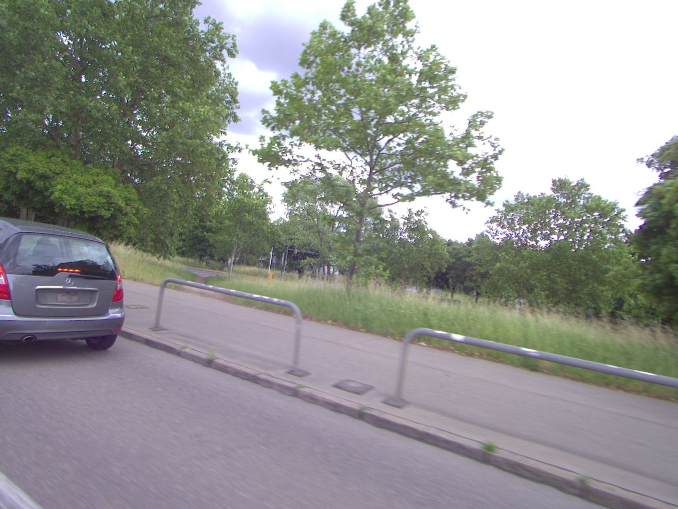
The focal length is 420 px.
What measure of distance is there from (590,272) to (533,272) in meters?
4.94

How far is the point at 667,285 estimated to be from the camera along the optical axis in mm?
8451

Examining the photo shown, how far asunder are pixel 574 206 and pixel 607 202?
436cm

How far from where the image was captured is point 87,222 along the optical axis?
1765 centimetres

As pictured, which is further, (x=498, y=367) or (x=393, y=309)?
(x=393, y=309)

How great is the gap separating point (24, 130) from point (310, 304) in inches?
628

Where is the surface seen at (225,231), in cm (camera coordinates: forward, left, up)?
(4569, 1247, 240)

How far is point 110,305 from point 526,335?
7679mm

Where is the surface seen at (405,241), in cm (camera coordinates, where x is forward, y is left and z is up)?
(5467, -865, 156)

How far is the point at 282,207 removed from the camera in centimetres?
5047

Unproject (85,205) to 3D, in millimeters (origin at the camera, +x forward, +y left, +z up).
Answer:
(16439, 10020, 1851)

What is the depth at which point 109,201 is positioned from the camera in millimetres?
16969

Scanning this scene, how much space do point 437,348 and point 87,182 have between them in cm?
1627

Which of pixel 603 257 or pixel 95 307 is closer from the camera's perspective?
pixel 95 307

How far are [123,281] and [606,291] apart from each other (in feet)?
129

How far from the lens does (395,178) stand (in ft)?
43.4

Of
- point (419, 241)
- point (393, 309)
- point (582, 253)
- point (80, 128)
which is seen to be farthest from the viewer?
point (419, 241)

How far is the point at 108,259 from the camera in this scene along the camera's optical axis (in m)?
5.51

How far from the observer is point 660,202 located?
8599 millimetres

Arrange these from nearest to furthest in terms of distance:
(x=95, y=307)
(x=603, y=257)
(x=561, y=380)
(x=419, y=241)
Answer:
(x=95, y=307)
(x=561, y=380)
(x=603, y=257)
(x=419, y=241)

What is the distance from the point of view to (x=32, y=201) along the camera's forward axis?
18424mm

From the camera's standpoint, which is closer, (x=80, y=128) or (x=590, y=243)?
(x=80, y=128)

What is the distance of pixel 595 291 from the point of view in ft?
115
